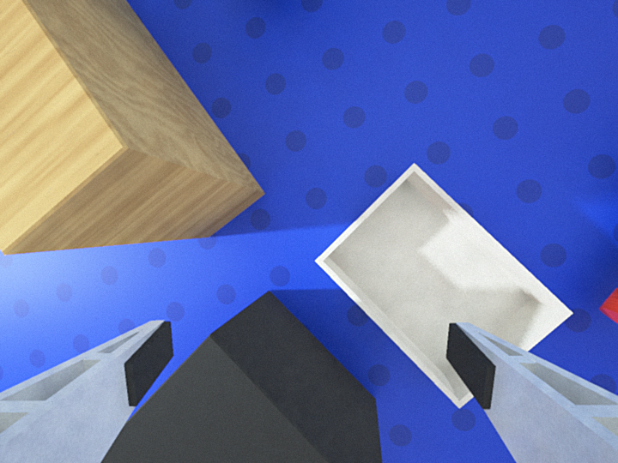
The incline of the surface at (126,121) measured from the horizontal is 90 degrees.
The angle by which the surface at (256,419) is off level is 0 degrees.
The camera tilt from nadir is 9 degrees.
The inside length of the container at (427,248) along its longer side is 10.3 centimeters.
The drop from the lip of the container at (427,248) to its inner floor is 3.0 centimeters.
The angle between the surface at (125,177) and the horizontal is 90 degrees.
